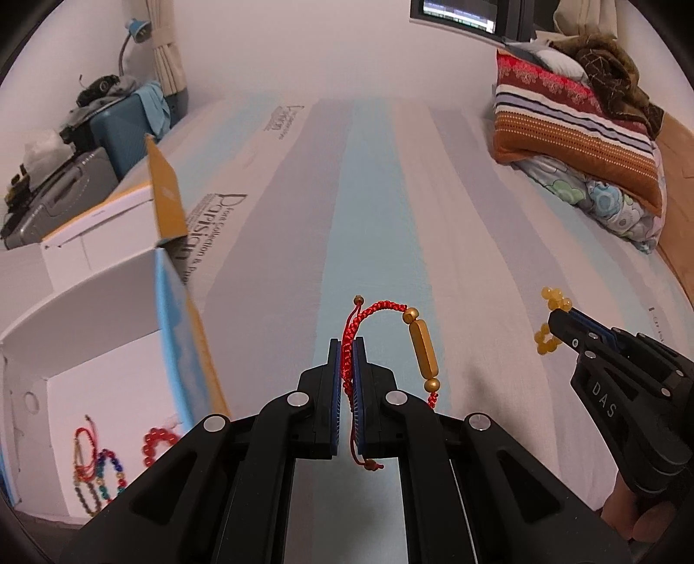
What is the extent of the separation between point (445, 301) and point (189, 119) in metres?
1.127

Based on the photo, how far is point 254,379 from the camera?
0.260m

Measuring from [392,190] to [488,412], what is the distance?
0.437m

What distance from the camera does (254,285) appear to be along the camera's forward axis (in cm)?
34.0

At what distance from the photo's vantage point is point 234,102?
845mm

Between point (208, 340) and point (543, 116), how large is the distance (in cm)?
99.0

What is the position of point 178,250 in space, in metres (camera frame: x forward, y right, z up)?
(0.382, -0.279, 0.057)

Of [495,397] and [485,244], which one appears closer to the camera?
[495,397]

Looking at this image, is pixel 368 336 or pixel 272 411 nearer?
pixel 272 411

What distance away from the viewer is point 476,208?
1.649ft

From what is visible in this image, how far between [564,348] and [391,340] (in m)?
0.275

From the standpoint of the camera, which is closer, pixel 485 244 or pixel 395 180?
pixel 485 244

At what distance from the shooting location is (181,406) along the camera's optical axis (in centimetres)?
13.2

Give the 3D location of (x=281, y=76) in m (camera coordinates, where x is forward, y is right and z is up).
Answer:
(0.825, -0.258, 0.859)

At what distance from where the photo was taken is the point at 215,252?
380mm

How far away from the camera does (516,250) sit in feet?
1.374

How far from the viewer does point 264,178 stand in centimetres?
53.6

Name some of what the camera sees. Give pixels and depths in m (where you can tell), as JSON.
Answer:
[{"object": "multicoloured bead strand", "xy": [100, 474]}, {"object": "striped bedsheet", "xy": [373, 208], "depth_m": 0.469}, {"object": "open white box", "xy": [104, 330]}, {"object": "red bead bracelet", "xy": [157, 441]}, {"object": "red braided cord bracelet", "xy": [378, 310]}]
